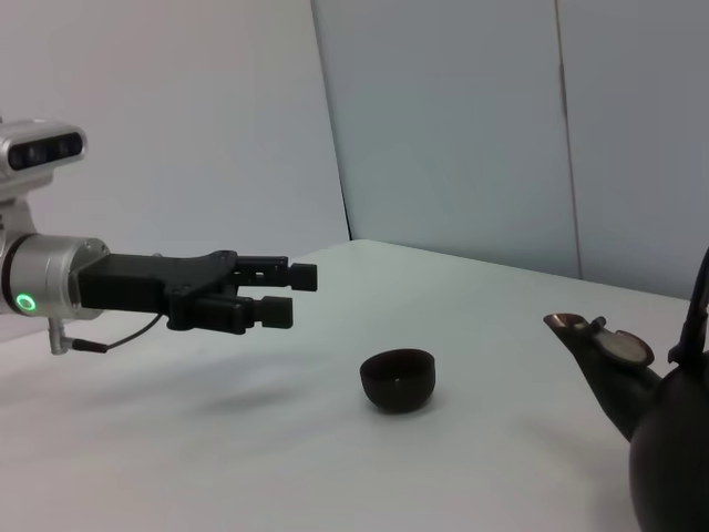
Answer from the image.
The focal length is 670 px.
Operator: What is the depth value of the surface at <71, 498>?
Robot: Approximately 15.9 inches.
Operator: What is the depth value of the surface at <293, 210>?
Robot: Approximately 35.9 inches.
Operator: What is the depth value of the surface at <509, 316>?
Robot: Approximately 22.8 inches.
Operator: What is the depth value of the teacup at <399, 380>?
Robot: Approximately 16.8 inches.
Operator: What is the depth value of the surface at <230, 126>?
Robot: Approximately 33.4 inches.
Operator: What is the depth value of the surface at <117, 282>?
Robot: Approximately 17.3 inches.
